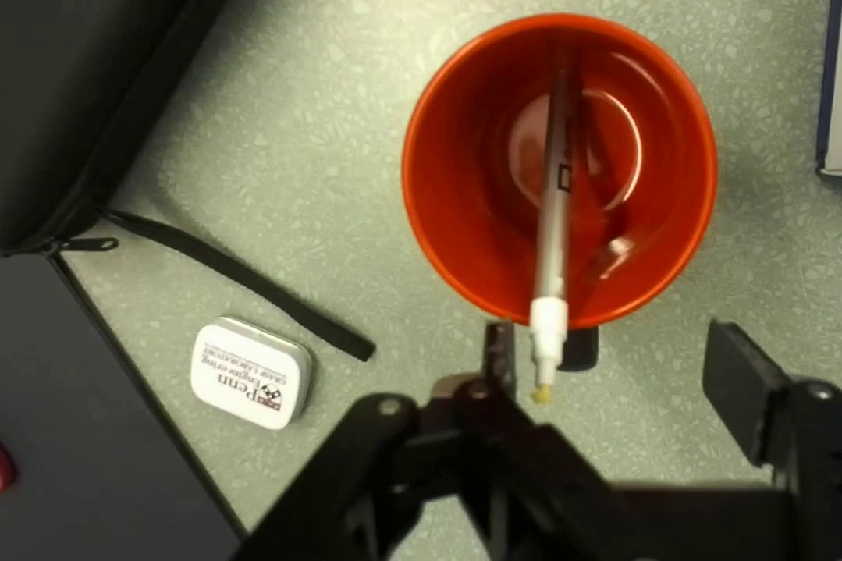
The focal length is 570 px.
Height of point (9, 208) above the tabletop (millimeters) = 52
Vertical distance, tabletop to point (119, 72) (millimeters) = 47
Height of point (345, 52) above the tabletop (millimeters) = 0
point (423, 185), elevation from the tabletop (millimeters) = 79
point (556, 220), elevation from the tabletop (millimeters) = 68
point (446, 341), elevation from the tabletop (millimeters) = 0
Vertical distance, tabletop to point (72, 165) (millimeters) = 45
